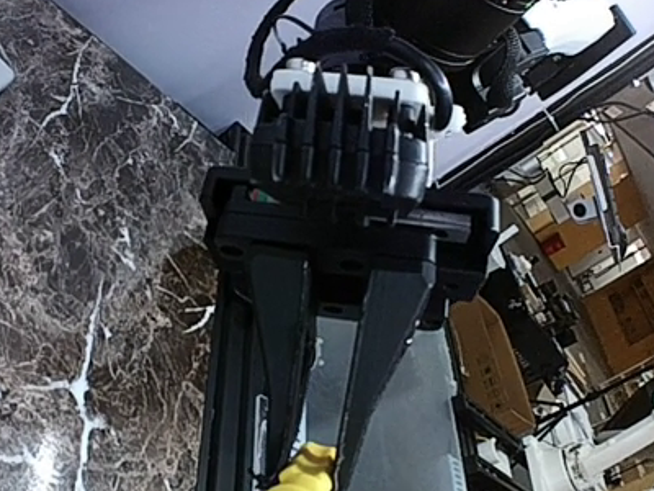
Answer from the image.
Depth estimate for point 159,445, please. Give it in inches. 14.9 inches.
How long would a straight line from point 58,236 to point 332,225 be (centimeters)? 30.3 centimeters.
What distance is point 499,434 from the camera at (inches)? 36.4 inches.
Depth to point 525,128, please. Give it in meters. 0.788 meters.
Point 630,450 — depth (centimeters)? 93.1 centimeters.
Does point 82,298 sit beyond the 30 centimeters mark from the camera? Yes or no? Yes.
